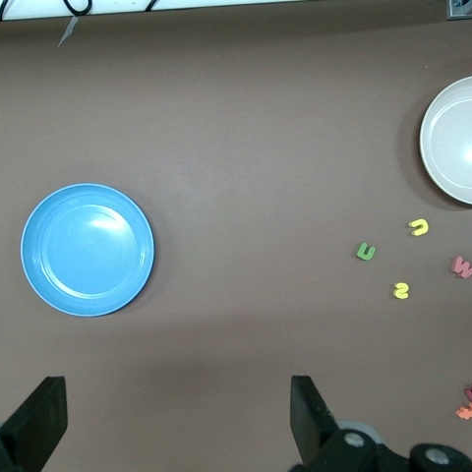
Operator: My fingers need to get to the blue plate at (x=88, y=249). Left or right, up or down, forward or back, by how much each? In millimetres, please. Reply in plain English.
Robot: Along the gripper's own axes, the blue plate is offset from the fingertips by 166 millimetres to the left, 12 millimetres up and 417 millimetres forward.
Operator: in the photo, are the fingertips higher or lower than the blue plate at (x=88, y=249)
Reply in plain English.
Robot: In the photo, the fingertips appear lower than the blue plate at (x=88, y=249).
